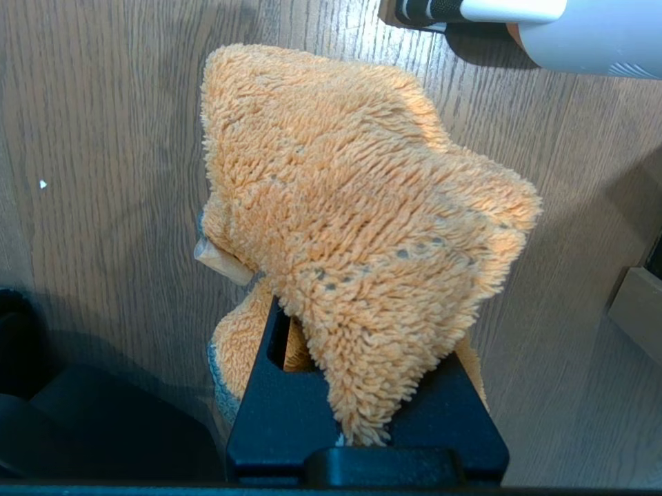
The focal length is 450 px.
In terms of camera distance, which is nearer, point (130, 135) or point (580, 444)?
point (130, 135)

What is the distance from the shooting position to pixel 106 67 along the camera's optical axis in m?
0.36

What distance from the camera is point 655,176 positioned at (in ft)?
1.41

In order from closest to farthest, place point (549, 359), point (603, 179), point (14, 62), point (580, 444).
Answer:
point (14, 62), point (603, 179), point (549, 359), point (580, 444)

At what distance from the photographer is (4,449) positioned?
0.890 feet

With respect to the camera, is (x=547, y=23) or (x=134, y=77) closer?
(x=547, y=23)

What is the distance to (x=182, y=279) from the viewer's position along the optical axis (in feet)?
1.48

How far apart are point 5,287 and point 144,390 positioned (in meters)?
0.19

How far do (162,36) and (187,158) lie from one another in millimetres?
102

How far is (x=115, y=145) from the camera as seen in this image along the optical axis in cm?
39.1

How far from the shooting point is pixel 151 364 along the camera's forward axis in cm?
49.3

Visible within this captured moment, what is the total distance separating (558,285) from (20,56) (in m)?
0.56

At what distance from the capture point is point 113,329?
47.3 centimetres

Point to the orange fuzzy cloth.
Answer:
(359, 220)

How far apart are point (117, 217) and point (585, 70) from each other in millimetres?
395

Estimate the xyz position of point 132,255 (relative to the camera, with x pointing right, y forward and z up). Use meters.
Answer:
(-0.203, 0.437, -0.007)

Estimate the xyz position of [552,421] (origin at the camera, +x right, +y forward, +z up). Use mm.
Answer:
(274, 562, -216)

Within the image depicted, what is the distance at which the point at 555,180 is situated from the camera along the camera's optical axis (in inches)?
16.73
